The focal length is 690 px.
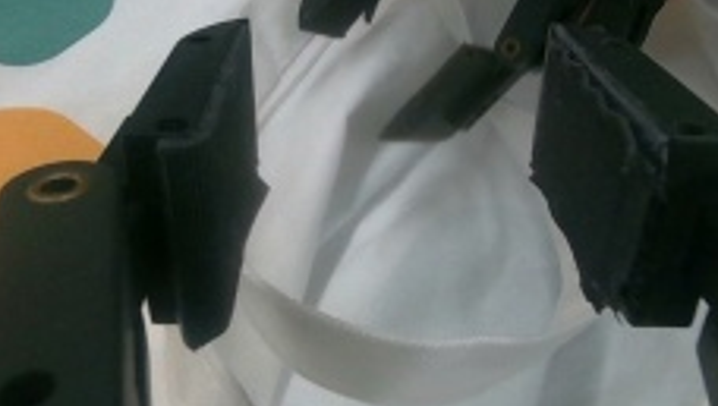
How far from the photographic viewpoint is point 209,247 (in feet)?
0.28

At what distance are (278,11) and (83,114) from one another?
0.276 feet

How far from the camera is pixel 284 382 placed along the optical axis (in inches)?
7.82

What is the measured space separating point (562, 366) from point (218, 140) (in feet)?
0.53

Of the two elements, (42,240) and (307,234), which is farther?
(307,234)

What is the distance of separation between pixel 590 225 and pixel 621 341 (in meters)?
0.14

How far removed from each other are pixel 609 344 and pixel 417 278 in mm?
64

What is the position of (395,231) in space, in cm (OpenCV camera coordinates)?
(1.2, 0.9, 22.6)

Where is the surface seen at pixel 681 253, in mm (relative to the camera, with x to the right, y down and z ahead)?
(40, 6, 85)

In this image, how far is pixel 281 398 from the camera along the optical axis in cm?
19.6

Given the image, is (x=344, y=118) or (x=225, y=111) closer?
(x=225, y=111)

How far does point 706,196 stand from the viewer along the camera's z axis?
81 millimetres

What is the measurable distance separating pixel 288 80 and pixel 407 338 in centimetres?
10.1

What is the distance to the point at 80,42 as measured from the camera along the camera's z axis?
0.24m

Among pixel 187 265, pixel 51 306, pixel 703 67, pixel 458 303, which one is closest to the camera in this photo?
pixel 51 306

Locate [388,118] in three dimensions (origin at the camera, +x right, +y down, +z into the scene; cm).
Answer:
(1.1, -3.1, 24.2)

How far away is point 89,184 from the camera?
7.8cm

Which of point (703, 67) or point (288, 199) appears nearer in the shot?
point (288, 199)

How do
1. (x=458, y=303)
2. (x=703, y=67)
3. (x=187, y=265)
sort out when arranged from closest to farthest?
(x=187, y=265)
(x=458, y=303)
(x=703, y=67)

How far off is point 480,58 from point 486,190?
0.06 metres

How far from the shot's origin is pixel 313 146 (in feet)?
0.76

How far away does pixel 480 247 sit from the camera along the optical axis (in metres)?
0.23

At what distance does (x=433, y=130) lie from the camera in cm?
21.1
